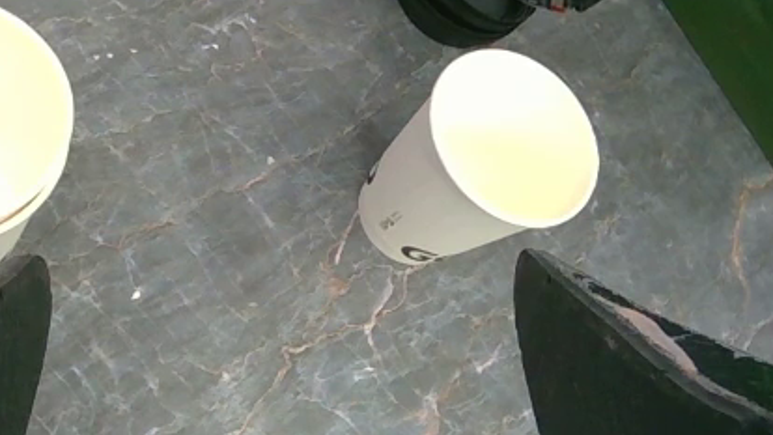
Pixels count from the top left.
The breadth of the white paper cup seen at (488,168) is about 112 mm.
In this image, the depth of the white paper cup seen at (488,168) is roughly 369 mm.
